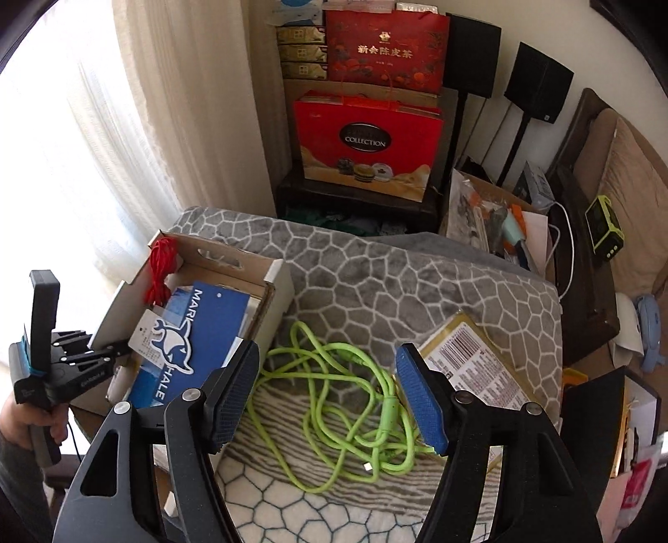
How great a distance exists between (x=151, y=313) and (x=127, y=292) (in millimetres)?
40

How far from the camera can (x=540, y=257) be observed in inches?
20.90

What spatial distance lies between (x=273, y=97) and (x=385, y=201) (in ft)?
1.312

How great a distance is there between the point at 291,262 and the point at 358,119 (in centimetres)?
38.1

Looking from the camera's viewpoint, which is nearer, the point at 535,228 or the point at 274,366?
the point at 274,366

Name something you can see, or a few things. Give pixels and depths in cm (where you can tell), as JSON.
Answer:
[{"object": "grey stone-pattern blanket", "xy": [397, 272], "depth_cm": 29.0}, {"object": "yellow packet", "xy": [471, 355], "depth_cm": 18.9}, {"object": "curtain", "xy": [188, 104], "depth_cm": 30.0}, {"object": "box", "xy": [279, 287], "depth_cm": 22.9}, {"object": "tangled green cable", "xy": [334, 396]}, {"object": "cluttered carton", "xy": [493, 213], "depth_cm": 54.6}]

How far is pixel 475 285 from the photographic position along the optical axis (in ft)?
0.914

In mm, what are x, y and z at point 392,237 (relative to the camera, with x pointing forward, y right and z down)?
(372, 96, -58)

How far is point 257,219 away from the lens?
0.343 metres

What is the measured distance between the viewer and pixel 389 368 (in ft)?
0.767

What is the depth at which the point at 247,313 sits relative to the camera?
259 mm

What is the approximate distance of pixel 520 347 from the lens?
0.233 meters

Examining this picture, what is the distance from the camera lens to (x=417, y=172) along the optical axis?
552 millimetres

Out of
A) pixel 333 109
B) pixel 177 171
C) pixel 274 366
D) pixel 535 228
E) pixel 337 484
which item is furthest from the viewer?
pixel 535 228

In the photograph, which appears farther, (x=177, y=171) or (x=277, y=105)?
(x=277, y=105)

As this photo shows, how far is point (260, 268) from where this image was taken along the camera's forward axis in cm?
24.7

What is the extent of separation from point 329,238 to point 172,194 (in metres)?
0.292

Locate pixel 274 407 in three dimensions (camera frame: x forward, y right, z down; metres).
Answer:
(0.216, -0.051, 0.122)
